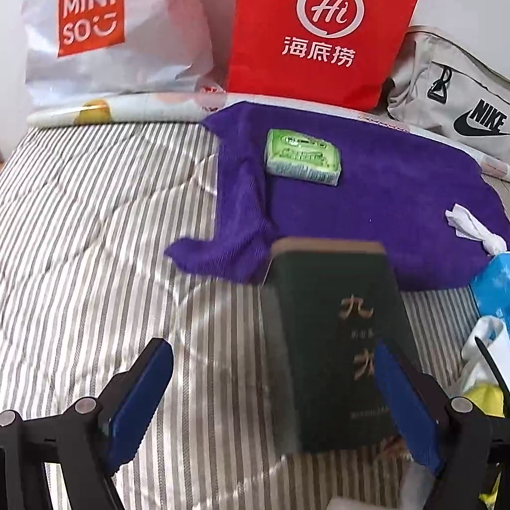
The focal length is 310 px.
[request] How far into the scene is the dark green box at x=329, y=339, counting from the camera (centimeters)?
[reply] 14.9 centimeters.
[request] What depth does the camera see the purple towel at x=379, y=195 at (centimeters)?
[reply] It's about 31.7 centimeters away.
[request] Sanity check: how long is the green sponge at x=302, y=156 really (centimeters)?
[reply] 7.7 centimeters or so.
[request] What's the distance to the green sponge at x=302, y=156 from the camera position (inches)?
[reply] 11.2 inches from the camera.
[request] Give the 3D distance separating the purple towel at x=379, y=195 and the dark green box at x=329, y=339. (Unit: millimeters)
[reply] Roughly 220 millimeters.
